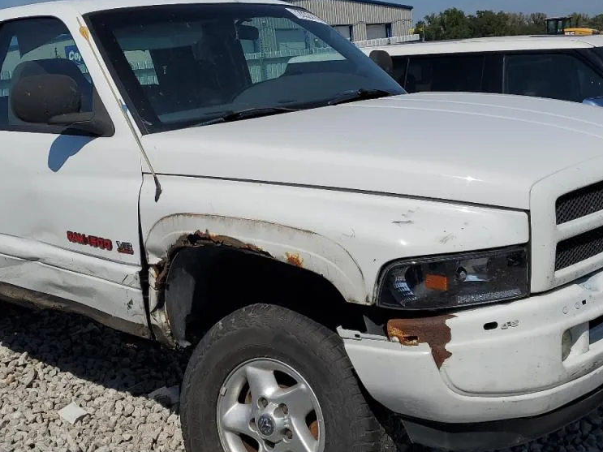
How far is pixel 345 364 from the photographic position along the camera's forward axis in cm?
270

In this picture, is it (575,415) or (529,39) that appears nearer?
(575,415)

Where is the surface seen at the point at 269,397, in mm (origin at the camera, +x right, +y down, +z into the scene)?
(-119, 626, 2917)

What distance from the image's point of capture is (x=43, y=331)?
5.44m

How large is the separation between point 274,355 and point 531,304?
35.7 inches

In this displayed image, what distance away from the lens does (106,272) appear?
3422 millimetres

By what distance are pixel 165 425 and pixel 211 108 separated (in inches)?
64.1

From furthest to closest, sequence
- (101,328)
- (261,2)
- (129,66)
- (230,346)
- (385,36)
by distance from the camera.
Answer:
(385,36), (101,328), (261,2), (129,66), (230,346)

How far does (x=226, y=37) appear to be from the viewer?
3908 millimetres

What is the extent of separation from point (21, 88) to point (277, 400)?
1.62 metres

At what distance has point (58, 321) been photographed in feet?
18.2

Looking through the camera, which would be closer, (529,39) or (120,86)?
(120,86)

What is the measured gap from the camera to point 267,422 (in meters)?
2.90

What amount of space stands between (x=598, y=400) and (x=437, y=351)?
0.75 metres

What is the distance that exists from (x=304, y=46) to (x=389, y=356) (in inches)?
84.4

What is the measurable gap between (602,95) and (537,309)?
4459 mm

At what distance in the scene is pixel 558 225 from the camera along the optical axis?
2.52m

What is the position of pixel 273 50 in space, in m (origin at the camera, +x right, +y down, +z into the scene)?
(-0.15, -0.89, 4.10)

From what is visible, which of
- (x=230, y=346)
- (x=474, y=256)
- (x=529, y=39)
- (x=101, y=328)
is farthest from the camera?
(x=529, y=39)

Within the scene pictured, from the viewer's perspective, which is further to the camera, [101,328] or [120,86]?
[101,328]

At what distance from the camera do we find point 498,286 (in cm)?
248

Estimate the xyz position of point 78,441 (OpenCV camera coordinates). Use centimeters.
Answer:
(-112, 108, 394)

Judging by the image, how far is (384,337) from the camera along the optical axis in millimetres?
2561
